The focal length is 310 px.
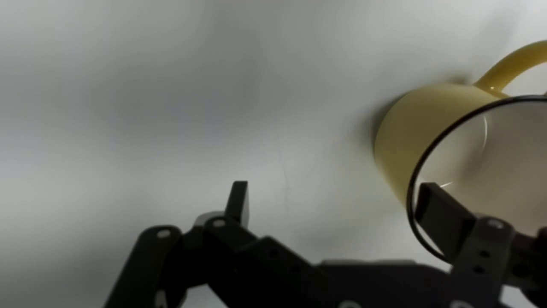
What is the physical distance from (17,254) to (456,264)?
32.8 cm

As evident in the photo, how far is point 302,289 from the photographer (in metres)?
0.08

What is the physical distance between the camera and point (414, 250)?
0.26 m

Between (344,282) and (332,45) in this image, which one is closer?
(344,282)

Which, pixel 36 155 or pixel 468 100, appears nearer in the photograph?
pixel 468 100

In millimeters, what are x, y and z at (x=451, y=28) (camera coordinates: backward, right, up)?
(-195, 110, 79)

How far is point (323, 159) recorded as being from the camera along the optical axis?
0.752 feet

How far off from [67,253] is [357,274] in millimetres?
269

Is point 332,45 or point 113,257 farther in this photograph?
point 113,257

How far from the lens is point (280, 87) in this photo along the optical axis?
21.0 cm

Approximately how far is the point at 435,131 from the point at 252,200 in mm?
137

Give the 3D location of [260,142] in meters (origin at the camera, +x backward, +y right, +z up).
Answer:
(-0.225, -0.010, 0.009)

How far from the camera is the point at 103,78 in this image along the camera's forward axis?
0.21 m

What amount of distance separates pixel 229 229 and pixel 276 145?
0.12 m

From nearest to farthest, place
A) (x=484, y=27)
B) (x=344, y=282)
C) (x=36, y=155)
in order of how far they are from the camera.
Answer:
(x=344, y=282), (x=484, y=27), (x=36, y=155)

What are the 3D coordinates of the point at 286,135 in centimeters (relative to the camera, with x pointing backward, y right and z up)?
(-22.3, 0.8, 1.4)

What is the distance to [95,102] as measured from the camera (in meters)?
0.22

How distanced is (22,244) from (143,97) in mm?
173

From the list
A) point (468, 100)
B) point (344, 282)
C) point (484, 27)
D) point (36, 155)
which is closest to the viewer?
point (344, 282)

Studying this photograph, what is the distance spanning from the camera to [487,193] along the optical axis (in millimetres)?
215

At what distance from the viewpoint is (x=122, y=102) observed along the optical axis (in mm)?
215

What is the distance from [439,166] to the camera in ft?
0.74

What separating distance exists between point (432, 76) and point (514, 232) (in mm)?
124
